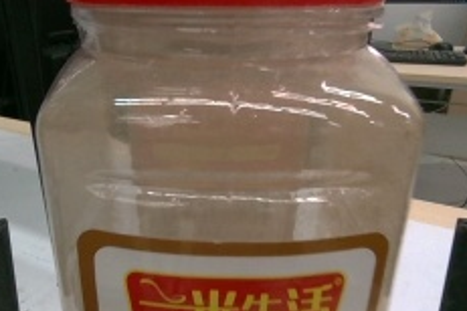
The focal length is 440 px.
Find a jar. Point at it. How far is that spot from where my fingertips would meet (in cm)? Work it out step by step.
Where the fingertips would meet: at (222, 232), depth ~ 11.2 cm
Jar: at (225, 231), depth ~ 7.3 cm
Ahead = object depth - fingertip depth = 7.3 - 11.2 = -3.9 cm
Right of the fingertips ~ -0.3 cm
Down from the fingertips ~ -0.3 cm
Distance = sqrt(ahead**2 + right**2 + down**2) = sqrt((-3.9)**2 + (-0.3)**2 + (-0.3)**2) = 3.9 cm
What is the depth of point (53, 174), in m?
0.079
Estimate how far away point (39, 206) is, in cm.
41.6
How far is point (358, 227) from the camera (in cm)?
7.5
